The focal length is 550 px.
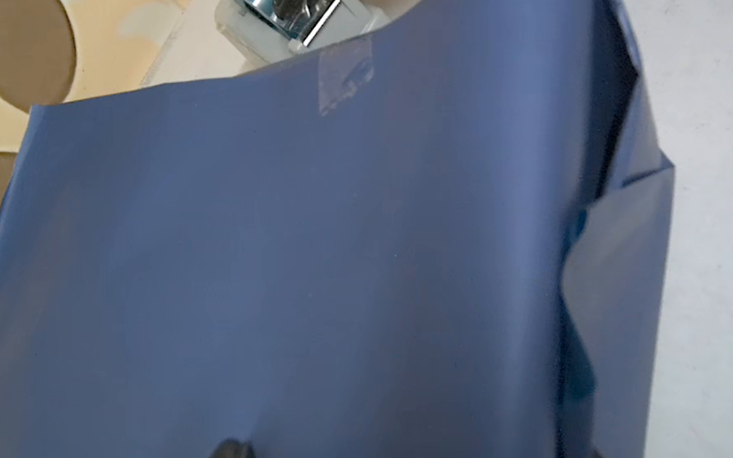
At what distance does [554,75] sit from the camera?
0.09 metres

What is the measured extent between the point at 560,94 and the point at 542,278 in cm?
3.0

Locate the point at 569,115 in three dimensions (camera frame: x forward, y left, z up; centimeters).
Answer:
(9.0, -3.5, 1.8)

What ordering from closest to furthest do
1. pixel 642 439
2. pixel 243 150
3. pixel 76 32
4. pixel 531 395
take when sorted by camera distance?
pixel 531 395 → pixel 642 439 → pixel 243 150 → pixel 76 32

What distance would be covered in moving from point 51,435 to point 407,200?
127mm

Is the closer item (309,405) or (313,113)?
(309,405)

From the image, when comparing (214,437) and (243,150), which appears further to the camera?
(243,150)

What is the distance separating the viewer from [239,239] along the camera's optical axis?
13.9 cm

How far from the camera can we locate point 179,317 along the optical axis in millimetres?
144

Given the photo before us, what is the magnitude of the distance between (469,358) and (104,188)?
0.16 meters

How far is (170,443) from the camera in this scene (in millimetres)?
131

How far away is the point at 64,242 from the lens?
0.20 metres

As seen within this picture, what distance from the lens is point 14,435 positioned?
18.4 centimetres

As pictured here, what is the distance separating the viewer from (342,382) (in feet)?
0.34

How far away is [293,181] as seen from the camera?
0.14m

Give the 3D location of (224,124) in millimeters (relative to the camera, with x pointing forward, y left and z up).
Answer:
(166, 41, 30)

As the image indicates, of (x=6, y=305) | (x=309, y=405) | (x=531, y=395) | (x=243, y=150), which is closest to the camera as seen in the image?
(x=531, y=395)

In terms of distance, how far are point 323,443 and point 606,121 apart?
0.07 m

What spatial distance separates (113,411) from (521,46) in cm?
12.9

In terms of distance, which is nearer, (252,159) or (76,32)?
(252,159)

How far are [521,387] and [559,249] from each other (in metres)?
0.02

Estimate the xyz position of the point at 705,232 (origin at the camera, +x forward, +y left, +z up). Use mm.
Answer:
(141, -91, -1)

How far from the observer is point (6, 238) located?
234 mm
